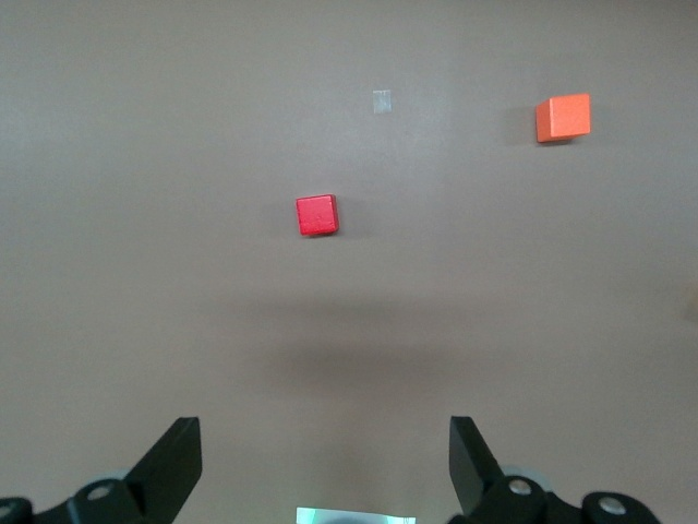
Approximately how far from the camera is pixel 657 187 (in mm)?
579

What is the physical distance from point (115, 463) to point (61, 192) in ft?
1.474

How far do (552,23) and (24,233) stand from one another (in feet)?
2.681

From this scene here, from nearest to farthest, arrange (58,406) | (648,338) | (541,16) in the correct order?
(541,16) < (648,338) < (58,406)

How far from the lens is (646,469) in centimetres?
65.2

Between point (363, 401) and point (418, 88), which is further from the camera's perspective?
point (363, 401)

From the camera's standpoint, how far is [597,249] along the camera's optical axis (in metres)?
0.599

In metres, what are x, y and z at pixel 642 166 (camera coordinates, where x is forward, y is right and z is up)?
(0.576, 0.399, 0.138)

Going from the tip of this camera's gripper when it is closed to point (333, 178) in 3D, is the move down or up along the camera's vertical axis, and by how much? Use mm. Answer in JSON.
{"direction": "up", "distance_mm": 188}

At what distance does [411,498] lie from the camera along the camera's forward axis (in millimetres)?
683

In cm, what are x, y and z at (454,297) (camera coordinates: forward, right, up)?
(62.2, 15.0, -4.5)

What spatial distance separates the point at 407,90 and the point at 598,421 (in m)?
0.571

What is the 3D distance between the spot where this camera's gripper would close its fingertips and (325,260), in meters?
0.466

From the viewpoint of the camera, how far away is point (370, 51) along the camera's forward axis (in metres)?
0.570

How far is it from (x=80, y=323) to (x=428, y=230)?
56.1 cm

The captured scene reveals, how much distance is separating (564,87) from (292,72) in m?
0.369

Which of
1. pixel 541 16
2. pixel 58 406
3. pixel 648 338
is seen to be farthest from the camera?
pixel 58 406

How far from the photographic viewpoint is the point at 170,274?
0.641 metres

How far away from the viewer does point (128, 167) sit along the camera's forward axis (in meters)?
0.616

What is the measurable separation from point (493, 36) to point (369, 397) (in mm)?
544

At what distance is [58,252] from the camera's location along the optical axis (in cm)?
64.5

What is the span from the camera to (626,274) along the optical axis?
0.602m

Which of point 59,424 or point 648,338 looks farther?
point 59,424

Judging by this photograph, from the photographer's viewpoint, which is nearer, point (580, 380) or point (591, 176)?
point (591, 176)

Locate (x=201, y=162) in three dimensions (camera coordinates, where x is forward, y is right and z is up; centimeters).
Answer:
(60.9, -21.9, 15.1)

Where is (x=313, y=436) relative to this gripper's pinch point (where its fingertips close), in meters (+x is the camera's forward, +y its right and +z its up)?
(0.510, -0.052, -0.208)

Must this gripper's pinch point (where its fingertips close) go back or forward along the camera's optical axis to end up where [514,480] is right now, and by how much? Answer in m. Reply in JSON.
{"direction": "back", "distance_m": 0.057}
